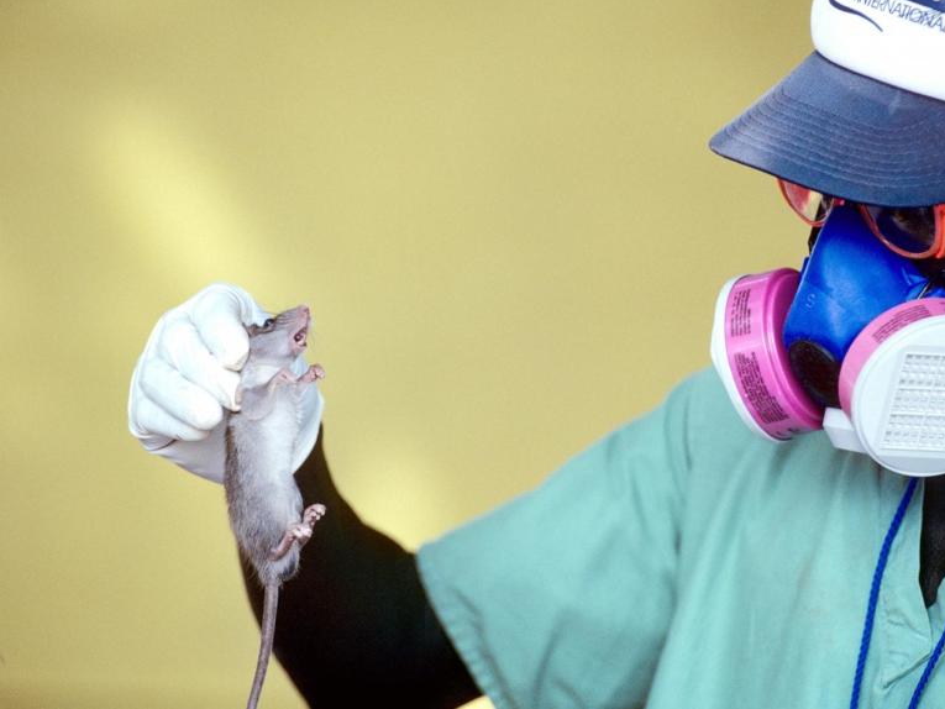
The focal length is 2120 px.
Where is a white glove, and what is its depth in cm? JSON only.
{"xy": [201, 382], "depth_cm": 104.8}
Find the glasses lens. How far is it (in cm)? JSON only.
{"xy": [904, 227], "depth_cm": 98.8}
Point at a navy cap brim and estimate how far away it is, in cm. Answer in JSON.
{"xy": [880, 138], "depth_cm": 97.0}
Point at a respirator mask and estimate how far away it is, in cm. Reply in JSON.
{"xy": [890, 330], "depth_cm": 96.5}
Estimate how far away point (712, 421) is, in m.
1.17
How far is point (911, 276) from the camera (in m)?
1.00
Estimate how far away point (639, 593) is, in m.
1.16
